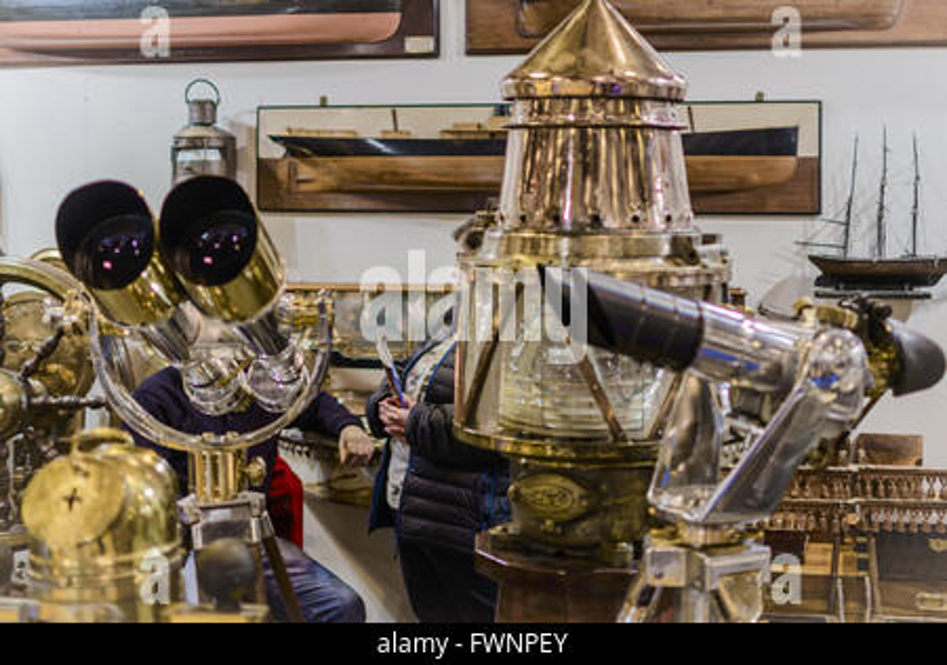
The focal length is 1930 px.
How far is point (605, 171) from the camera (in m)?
2.946
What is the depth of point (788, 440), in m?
2.615
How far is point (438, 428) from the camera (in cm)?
428.1
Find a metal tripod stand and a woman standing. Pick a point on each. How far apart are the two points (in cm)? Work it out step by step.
Metal tripod stand: pixel (236, 516), depth ~ 297.7 cm
Woman standing: pixel (436, 491), depth ~ 442.7 cm
Difference across the image ~ 29.2 cm
Depth difference = 442.7 - 297.7 = 145.0 cm
Total distance = sqrt(difference across the image**2 + depth difference**2) = sqrt(29.2**2 + 145.0**2) = 147.9 cm
